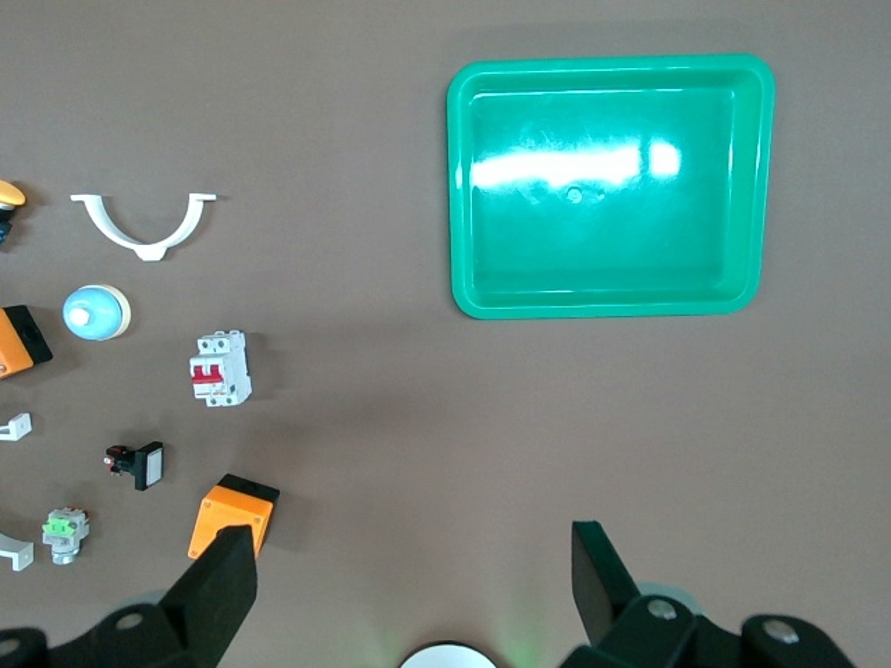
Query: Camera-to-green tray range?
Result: 58.5 cm
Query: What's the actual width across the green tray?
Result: 33.1 cm
